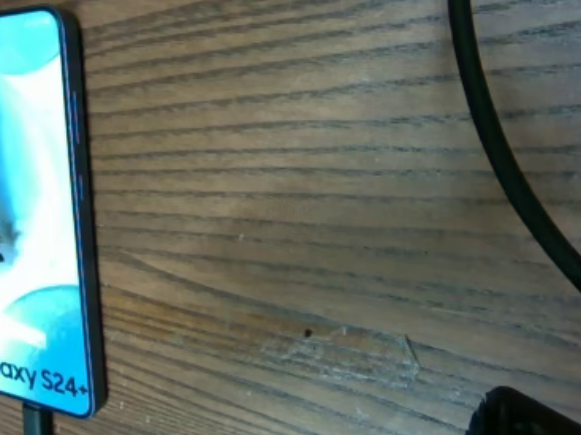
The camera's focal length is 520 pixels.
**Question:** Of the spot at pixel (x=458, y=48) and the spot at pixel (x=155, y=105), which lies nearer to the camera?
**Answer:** spot at pixel (x=458, y=48)

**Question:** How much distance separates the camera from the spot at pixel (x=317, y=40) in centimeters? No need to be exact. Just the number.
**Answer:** 15

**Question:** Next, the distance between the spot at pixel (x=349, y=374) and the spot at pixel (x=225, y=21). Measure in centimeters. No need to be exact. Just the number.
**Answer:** 12

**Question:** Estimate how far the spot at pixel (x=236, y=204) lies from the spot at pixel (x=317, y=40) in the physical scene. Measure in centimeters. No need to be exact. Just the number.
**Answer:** 6

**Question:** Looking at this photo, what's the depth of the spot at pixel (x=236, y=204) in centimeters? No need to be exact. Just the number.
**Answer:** 17

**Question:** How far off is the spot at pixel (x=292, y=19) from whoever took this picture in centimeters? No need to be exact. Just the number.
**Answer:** 15

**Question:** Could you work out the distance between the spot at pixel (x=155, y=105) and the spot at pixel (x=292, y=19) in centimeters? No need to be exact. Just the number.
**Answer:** 5

